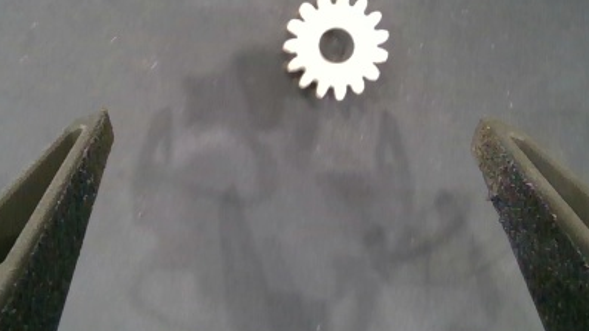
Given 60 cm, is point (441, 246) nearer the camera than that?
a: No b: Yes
b
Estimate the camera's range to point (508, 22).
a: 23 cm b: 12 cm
a
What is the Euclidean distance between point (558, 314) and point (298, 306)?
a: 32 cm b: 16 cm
b
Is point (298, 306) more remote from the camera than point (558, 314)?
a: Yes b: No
a
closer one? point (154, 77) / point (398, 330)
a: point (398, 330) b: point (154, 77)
b
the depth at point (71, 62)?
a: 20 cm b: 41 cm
a
